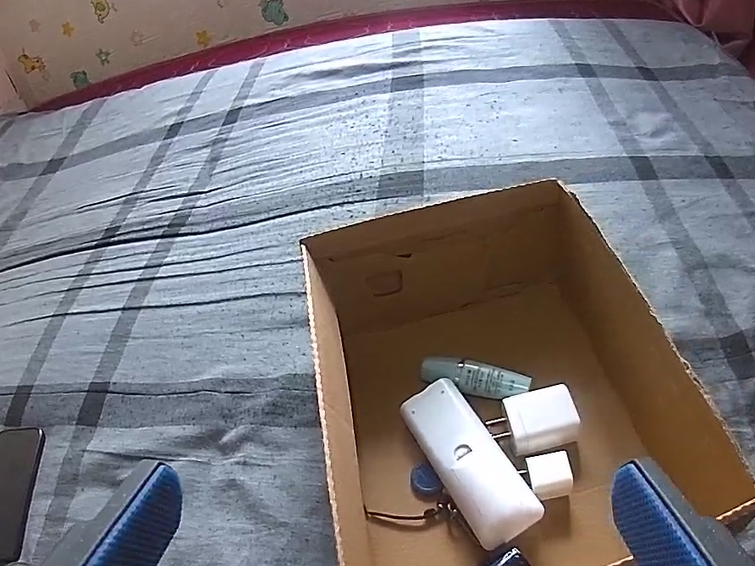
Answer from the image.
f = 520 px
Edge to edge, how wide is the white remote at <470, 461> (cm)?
4.6

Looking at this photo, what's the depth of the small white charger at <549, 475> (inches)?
13.0

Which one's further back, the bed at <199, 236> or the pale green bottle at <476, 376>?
bed

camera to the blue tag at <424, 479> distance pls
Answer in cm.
36.7

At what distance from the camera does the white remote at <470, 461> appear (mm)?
341

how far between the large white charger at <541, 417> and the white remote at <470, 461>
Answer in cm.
6.2

